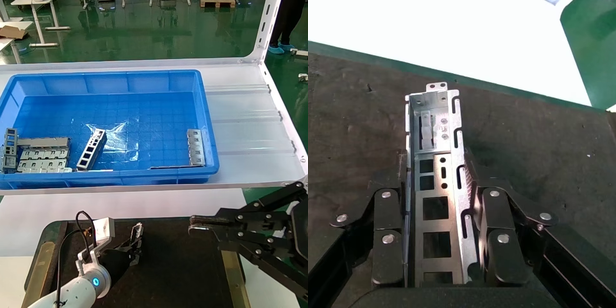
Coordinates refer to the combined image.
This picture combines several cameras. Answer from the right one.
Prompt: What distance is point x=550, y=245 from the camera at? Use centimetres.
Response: 10.5 cm

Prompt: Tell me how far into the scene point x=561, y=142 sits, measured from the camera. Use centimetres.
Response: 27.3 cm

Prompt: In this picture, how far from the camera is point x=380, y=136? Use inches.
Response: 7.1 in

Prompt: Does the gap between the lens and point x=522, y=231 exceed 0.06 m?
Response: Yes

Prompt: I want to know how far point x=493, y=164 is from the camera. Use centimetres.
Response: 22.5 cm

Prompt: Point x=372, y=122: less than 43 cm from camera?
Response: Yes

